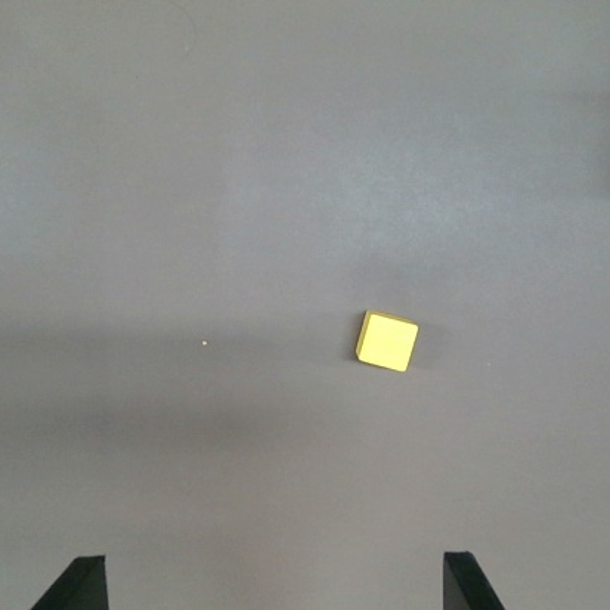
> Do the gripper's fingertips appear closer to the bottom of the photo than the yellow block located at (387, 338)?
Yes
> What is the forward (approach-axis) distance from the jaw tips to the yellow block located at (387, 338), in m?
Approx. 0.424 m
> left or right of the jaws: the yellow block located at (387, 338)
Right
